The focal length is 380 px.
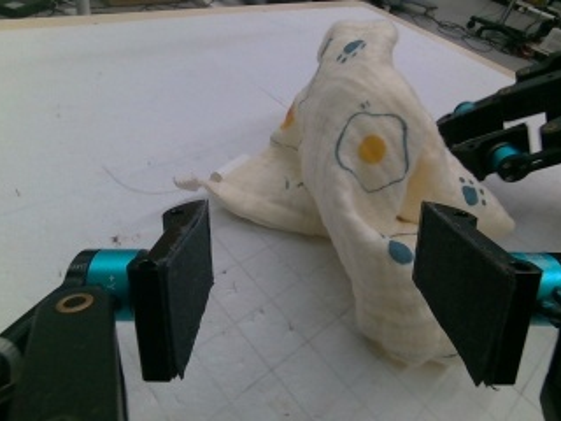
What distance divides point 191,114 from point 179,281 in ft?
0.685

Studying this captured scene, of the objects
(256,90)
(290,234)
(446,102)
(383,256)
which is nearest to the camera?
(383,256)

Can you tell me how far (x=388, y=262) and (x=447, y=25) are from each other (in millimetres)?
3590

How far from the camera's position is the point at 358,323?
15.9 cm

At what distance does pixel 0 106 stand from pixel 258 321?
0.685 ft

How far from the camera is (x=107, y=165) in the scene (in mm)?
210

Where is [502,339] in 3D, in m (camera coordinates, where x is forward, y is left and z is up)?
(0.069, -0.040, -0.023)

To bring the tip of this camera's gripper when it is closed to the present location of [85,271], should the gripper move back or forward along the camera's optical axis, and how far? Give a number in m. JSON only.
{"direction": "back", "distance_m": 0.037}

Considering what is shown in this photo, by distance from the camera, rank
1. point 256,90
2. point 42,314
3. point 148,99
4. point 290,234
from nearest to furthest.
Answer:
point 42,314 → point 290,234 → point 148,99 → point 256,90

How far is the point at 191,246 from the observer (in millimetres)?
85

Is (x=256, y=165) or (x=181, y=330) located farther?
(x=256, y=165)

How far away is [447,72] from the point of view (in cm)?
42.9

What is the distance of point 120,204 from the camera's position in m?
0.192

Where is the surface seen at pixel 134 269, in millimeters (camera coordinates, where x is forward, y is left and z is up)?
(70, 27, -11)

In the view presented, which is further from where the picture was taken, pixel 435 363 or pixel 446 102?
pixel 446 102

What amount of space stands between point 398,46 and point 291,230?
36.4 cm

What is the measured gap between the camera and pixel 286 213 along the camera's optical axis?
0.198 m

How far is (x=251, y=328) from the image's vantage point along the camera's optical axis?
0.158 meters

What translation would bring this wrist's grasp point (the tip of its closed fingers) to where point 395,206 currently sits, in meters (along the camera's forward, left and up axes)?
(0.042, -0.038, 0.009)

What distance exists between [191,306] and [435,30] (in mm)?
3391

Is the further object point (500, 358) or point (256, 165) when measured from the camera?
point (256, 165)

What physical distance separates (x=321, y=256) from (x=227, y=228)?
1.98 inches

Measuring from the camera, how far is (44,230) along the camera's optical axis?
171mm

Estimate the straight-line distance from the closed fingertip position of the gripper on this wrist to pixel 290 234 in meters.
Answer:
0.087

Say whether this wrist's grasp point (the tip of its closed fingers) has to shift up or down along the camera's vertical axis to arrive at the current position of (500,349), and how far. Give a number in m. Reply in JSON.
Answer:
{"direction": "down", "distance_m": 0.018}

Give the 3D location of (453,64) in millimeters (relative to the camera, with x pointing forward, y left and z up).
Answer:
(457, -207, 176)

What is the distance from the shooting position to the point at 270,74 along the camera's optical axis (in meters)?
0.336
